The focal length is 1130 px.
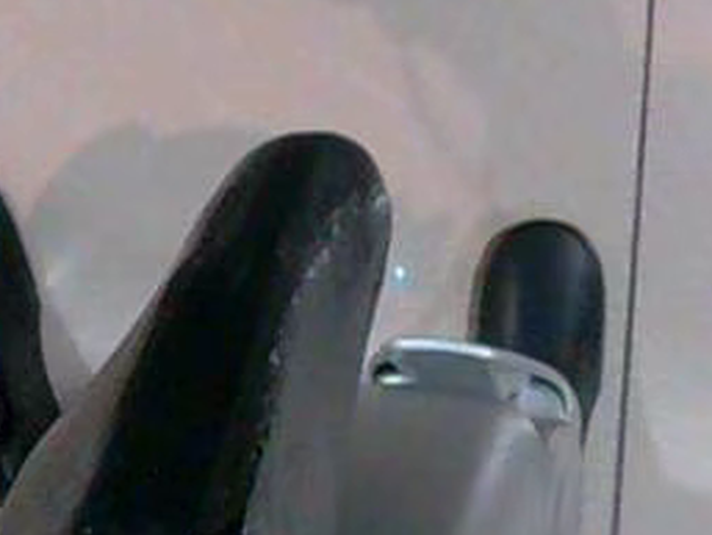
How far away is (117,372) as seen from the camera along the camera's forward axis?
0.070m

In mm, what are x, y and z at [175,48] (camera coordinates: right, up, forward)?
(-101, 124, 644)

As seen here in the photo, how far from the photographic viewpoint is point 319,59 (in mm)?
632

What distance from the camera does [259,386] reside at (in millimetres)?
66

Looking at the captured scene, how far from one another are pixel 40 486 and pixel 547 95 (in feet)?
1.875

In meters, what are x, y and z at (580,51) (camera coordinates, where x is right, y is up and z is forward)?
(0.126, 0.119, 0.610)

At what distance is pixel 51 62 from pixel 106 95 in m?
0.037

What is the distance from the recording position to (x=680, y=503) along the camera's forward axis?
630 millimetres

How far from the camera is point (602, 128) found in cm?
61.3

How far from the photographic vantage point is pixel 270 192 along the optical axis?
0.276 feet

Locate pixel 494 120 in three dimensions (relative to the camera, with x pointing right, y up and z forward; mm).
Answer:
(79, 81, 621)

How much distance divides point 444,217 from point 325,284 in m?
0.555

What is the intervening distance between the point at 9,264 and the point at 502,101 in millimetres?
290

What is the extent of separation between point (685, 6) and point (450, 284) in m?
0.204

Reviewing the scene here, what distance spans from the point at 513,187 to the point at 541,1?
10.5cm

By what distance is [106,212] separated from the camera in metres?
0.662

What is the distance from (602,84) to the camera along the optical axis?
24.01 inches

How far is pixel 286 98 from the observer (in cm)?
63.8
